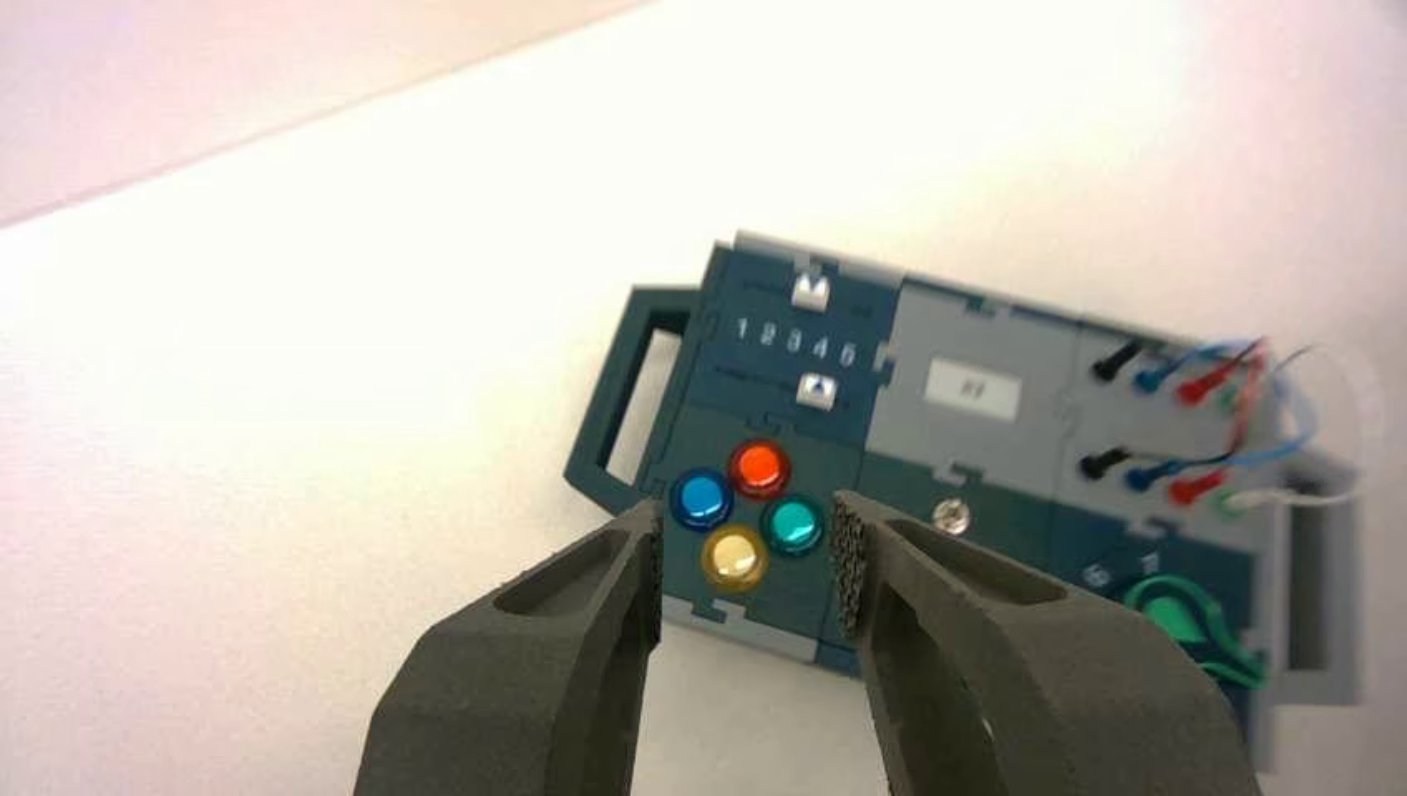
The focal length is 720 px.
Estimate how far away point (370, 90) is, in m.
0.57
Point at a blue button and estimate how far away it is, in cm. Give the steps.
Position in the image: (701, 496)
Opposite edges: (671, 499), (732, 499)
Size in pixels = 732 − 671 = 61 px
Actual size ≈ 3.1 cm
Depth = focal length × actual size ÷ size in pixels = 720 × 3.1 ÷ 61 = 36.6 cm
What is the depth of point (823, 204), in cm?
53.2
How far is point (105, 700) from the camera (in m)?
0.43
